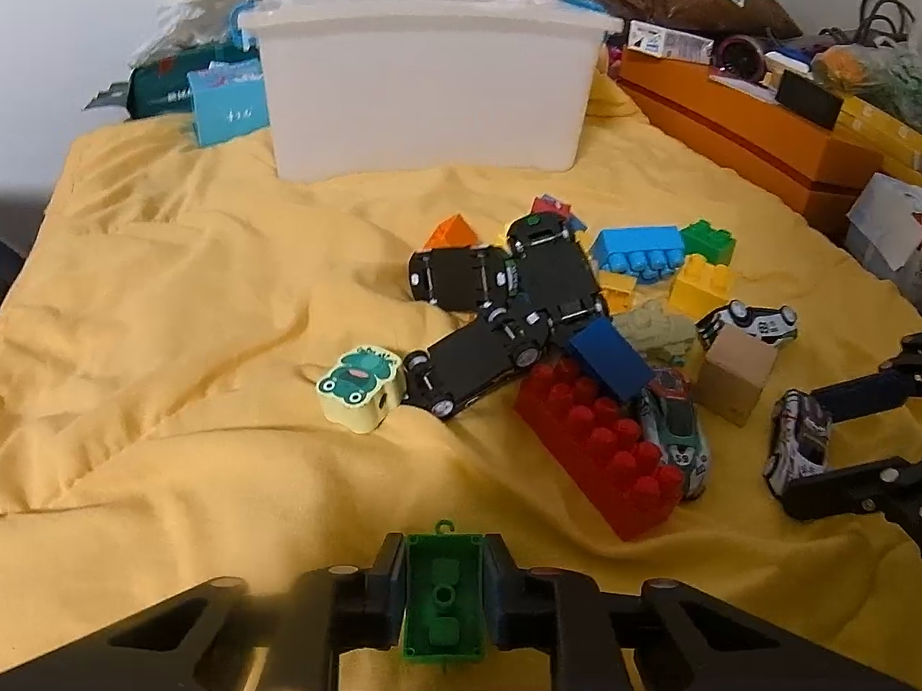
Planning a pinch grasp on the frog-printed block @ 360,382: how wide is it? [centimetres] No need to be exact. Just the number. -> 4
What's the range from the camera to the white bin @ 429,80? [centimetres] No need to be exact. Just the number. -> 32
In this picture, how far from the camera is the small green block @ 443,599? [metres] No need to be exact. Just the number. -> 0.14
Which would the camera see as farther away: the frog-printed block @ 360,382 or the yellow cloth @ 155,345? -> yellow cloth
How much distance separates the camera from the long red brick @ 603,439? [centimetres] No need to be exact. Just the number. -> 18
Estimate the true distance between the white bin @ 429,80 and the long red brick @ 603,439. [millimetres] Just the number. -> 289
